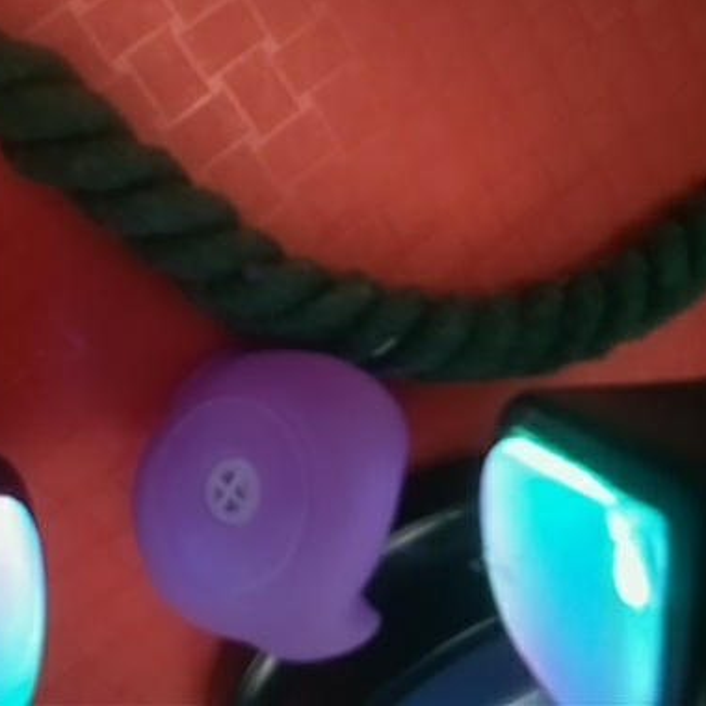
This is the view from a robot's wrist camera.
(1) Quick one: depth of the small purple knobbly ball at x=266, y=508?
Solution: 6.2 centimetres
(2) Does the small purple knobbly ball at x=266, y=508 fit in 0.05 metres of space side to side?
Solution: yes
